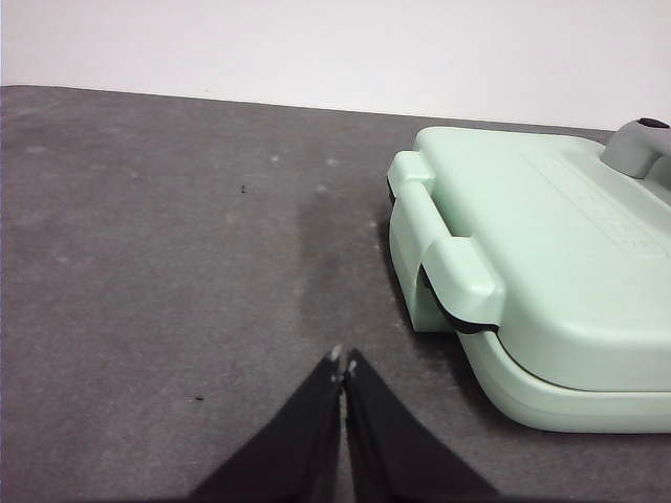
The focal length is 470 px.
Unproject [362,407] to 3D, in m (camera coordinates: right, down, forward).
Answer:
(0.004, 0.029, 0.089)

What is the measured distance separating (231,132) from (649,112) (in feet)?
2.141

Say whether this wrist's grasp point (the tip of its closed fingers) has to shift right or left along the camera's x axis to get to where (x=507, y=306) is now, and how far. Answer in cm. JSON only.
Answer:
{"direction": "right", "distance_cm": 7.6}

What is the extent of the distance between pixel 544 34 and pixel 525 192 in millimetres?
497

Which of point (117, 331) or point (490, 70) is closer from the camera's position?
point (117, 331)

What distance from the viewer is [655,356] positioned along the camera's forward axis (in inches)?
7.87

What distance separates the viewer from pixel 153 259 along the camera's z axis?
350mm

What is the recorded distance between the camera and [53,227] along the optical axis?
0.368 meters

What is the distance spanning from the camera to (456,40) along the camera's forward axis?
675mm

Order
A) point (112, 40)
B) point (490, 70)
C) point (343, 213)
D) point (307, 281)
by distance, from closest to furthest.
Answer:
1. point (307, 281)
2. point (343, 213)
3. point (112, 40)
4. point (490, 70)

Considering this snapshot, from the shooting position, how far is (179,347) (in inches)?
11.08

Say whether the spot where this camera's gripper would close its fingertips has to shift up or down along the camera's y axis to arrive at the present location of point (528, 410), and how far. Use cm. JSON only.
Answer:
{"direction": "down", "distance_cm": 4.4}

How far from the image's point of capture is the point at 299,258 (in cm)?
37.1

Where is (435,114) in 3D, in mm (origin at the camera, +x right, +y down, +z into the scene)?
(141, -210, 730)

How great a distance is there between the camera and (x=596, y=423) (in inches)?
8.86

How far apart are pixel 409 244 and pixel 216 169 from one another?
10.49 inches

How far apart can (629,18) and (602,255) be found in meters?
0.613

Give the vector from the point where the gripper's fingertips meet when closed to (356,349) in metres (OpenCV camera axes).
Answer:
(0.007, 0.031, 0.172)

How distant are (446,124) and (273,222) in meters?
0.396

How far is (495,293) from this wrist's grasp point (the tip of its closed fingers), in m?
0.126

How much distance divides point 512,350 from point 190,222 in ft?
0.920

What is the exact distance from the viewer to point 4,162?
0.450 meters

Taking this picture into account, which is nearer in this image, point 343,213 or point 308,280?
point 308,280

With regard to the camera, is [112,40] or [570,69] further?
[570,69]

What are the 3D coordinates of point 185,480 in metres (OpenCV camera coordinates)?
(-0.071, 0.103, 0.216)

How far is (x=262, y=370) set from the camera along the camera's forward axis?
0.273m

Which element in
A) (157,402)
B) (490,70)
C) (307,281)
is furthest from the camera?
(490,70)
